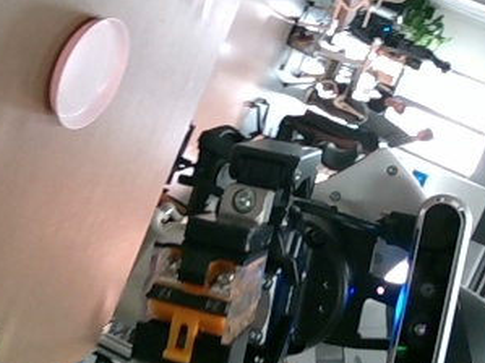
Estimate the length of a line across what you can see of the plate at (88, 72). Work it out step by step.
Physical size ≈ 18.5 cm
Edge pixels: (66, 127), (110, 18)
Apparent size = √((110 - 66)² + (127 - 18)²) = 118 px
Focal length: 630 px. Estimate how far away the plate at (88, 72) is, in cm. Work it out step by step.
Depth = focal length · physical size / apparent size = 630 · 18.5 / 118 = 98.8 cm
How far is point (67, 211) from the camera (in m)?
1.146
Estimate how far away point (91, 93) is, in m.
1.029
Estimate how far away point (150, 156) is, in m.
1.439
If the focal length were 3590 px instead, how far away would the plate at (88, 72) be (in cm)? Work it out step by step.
Depth = focal length · physical size / apparent size = 3590 · 18.5 / 118 = 562.8 cm
